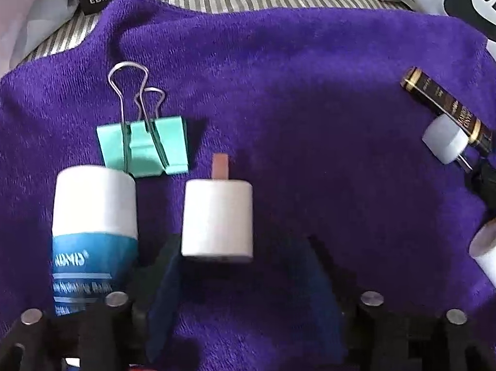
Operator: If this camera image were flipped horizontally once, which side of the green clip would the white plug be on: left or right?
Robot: Left.
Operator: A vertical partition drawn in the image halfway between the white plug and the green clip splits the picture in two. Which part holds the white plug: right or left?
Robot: Right.
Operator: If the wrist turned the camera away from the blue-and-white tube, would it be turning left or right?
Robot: Right.
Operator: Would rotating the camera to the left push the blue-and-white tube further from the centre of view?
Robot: No.
